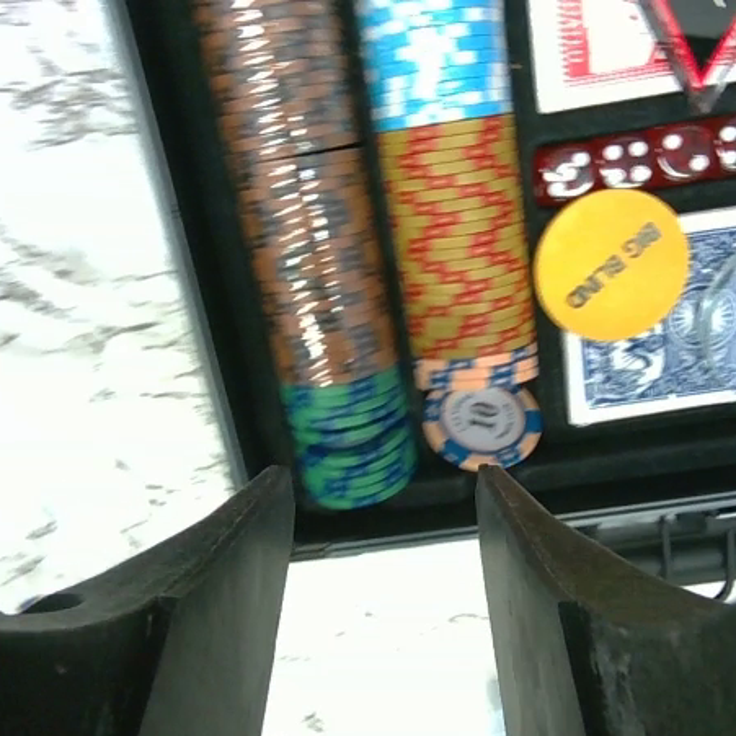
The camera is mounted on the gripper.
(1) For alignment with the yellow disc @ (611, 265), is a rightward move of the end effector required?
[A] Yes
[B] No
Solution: A
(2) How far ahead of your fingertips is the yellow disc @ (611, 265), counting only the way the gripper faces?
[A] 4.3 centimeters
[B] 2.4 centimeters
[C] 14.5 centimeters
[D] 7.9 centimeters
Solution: D
